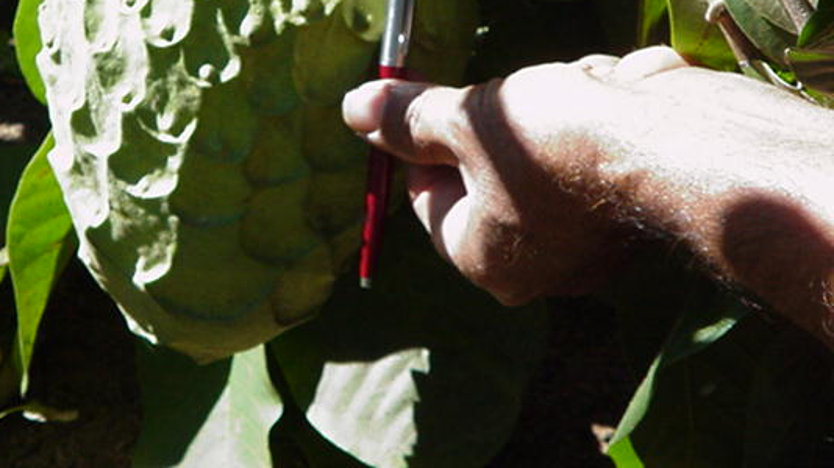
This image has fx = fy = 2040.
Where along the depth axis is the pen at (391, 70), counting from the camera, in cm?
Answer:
Roughly 68.6cm from the viewpoint.
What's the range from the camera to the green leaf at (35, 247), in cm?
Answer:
83.7cm, roughly.
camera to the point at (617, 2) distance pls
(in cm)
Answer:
It's roughly 80.1cm from the lens.
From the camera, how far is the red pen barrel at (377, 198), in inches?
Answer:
That's 27.7in.
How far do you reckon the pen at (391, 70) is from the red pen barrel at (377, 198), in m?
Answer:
0.047m or so.
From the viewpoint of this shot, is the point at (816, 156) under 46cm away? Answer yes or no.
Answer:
no
